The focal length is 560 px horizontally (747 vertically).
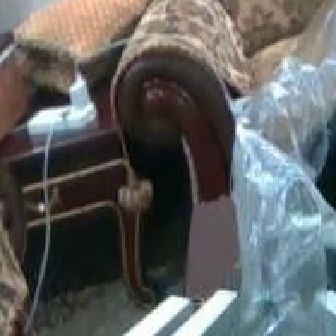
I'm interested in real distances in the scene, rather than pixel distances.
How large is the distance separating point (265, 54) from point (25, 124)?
83.2cm

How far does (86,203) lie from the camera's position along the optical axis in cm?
181.4

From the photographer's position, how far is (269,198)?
0.217 m

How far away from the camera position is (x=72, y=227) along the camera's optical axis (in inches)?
72.88

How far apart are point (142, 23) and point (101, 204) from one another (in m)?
0.450

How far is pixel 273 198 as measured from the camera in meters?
0.216

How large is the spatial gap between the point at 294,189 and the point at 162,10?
164.9 cm

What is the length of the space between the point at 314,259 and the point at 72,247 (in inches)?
68.48

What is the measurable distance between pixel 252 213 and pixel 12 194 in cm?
118.4

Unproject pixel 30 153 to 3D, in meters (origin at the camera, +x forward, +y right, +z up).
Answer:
(1.786, -0.419, 0.039)

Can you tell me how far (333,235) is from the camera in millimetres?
205

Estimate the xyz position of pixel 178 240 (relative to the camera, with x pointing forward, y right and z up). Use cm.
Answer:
(177.5, 3.9, -16.7)

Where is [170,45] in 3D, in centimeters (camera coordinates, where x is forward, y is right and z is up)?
(155.3, 0.9, 25.9)

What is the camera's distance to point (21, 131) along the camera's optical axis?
186.8cm

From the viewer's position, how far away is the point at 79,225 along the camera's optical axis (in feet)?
6.077

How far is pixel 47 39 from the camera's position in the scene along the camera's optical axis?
1.987m

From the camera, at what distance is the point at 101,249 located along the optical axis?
74.73 inches
